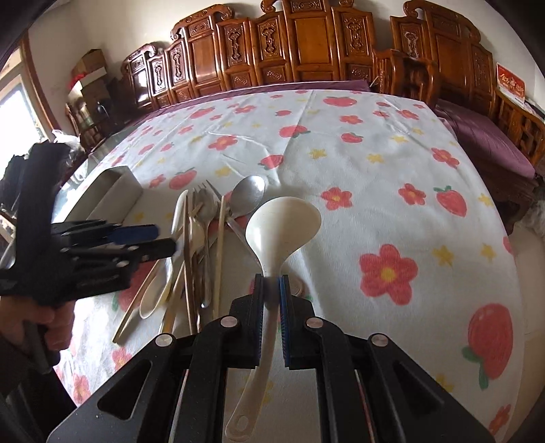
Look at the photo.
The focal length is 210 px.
1. how much behind the spot at pixel (342, 196) is the spot at pixel (151, 75)
Report lengths in cm. Round it. Don't use digits.
ninety-two centimetres
2. Determine whether the spot at pixel (231, 234) is positioned at a distance of less than 32 centimetres from the camera. (yes/no)
yes
3. Estimate the camera's range to the spot at pixel (408, 342). Report lengths in cm. Round it. Don't use digits.
twelve centimetres
4. Tell me how far into the scene the spot at pixel (121, 216) sits, measured from the camera. Report lengths in cm. Round it. Don't use digits.
twenty-seven centimetres
5. what is distance of the spot at pixel (246, 196) to the camera
Report lengths in cm. Round it. Don't use digits.
twenty-three centimetres
6. Depth reading at the spot at pixel (110, 299) (cm)? Round it. Don't use digits.
nineteen centimetres
7. For the log: distance between the spot at pixel (246, 196) and the spot at pixel (110, 299) (cm)? Round it. Don't use digits.
twenty-one centimetres
